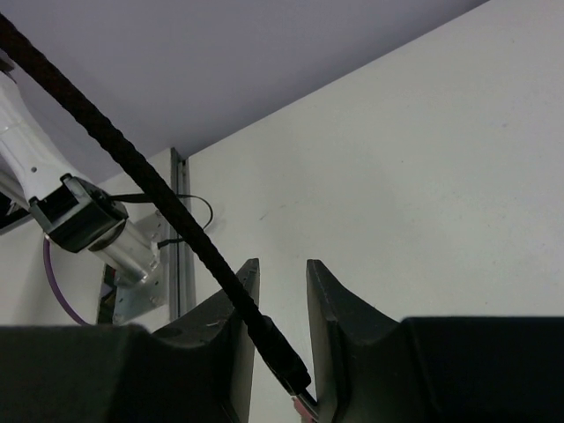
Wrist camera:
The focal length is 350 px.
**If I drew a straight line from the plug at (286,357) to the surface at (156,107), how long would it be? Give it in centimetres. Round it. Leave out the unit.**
66

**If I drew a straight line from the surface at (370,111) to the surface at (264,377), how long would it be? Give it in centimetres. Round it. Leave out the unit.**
42

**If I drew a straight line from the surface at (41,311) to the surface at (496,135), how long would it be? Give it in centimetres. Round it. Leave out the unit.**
72

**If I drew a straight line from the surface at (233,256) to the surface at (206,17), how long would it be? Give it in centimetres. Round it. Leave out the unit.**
41

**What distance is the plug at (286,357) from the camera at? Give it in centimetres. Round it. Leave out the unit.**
11

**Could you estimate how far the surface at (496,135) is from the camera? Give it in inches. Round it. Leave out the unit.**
17

